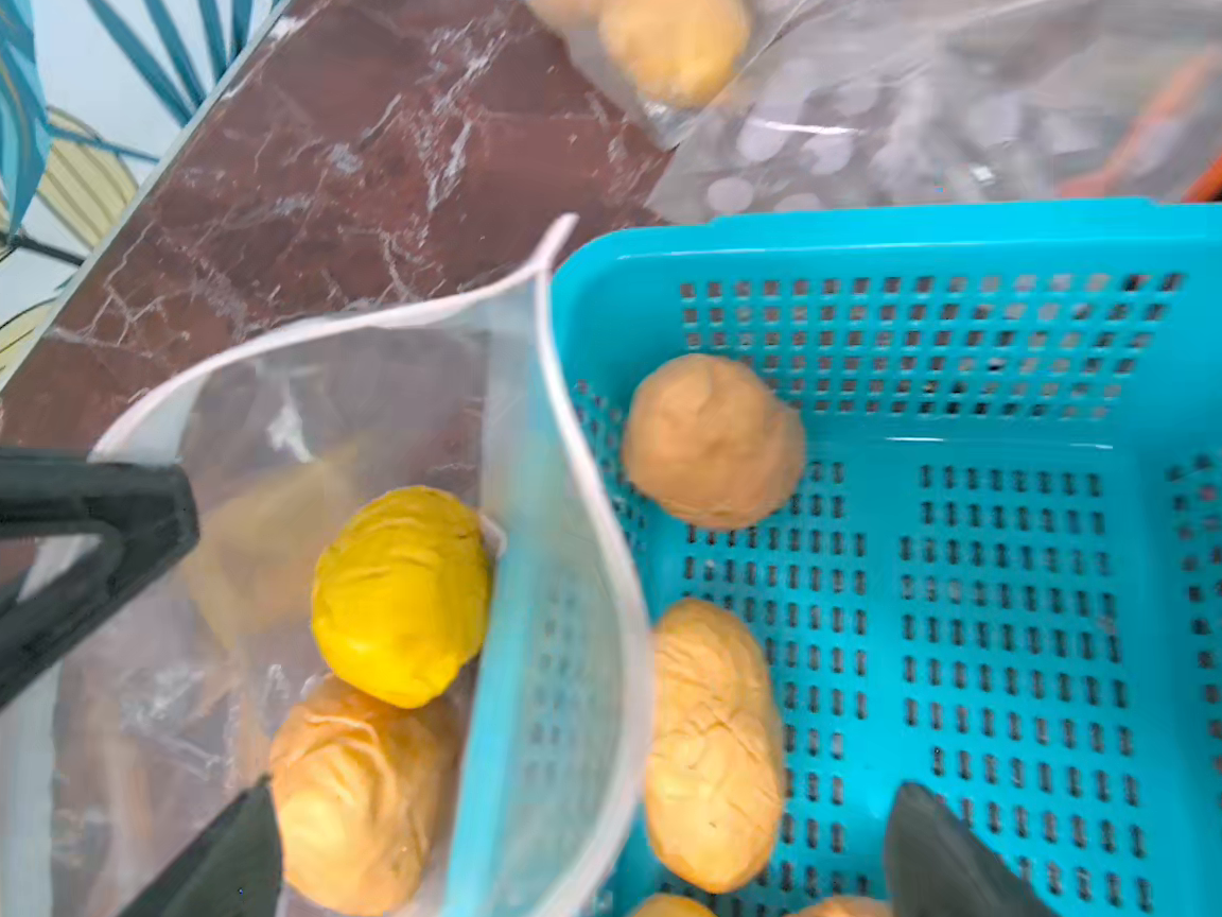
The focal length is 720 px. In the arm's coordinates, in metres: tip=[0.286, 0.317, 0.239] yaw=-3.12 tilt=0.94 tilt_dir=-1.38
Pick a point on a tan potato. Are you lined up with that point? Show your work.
Tan potato: at (712, 773)
Spot straight below the gripper: (695, 805)
Error right in the picture ≈ 0.006 m
Error up in the picture ≈ 0.009 m
Picture right, in the arm's axes = (cos(yaw), sin(yaw)) = (cos(-3.12), sin(-3.12)) = (-1.000, -0.022)
Picture up, in the arm's axes = (-sin(yaw), cos(yaw)) = (0.022, -1.000)
Move = error right · picture right + error up · picture up = 0.006 · (-1.000, -0.022) + 0.009 · (0.022, -1.000) = (-0.006, -0.009) m
Goal = tip + move = (0.286, 0.317) + (-0.006, -0.009) = (0.280, 0.308) m
Distance to move = √((-0.006)² + (-0.009)²) = 0.011 m
Lined up (within 0.02 m)? 0.011 < 0.02, so yes
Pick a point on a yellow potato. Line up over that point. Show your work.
Yellow potato: at (712, 436)
Spot straight below the gripper: (695, 805)
Error right in the picture ≈ 0.016 m
Error up in the picture ≈ 0.115 m
Picture right, in the arm's axes = (cos(yaw), sin(yaw)) = (cos(-3.12), sin(-3.12)) = (-1.000, -0.022)
Picture up, in the arm's axes = (-sin(yaw), cos(yaw)) = (0.022, -1.000)
Move = error right · picture right + error up · picture up = 0.016 · (-1.000, -0.022) + 0.115 · (0.022, -1.000) = (-0.013, -0.115) m
Goal = tip + move = (0.286, 0.317) + (-0.013, -0.115) = (0.273, 0.202) m
Distance to move = √((-0.013)² + (-0.115)²) = 0.116 m
Lined up already (within 0.02 m)? 0.116 ≥ 0.02, so no
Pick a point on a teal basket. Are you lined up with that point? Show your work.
Teal basket: at (1136, 587)
Spot straight below the gripper: (695, 805)
Error right in the picture ≈ 0.172 m
Error up in the picture ≈ 0.070 m
Picture right, in the arm's axes = (cos(yaw), sin(yaw)) = (cos(-3.12), sin(-3.12)) = (-1.000, -0.022)
Picture up, in the arm's axes = (-sin(yaw), cos(yaw)) = (0.022, -1.000)
Move = error right · picture right + error up · picture up = 0.172 · (-1.000, -0.022) + 0.070 · (0.022, -1.000) = (-0.170, -0.074) m
Goal = tip + move = (0.286, 0.317) + (-0.170, -0.074) = (0.116, 0.243) m
Distance to move = √((-0.170)² + (-0.074)²) = 0.185 m
Lined up (within 0.02 m)? 0.185 ≥ 0.02, so no
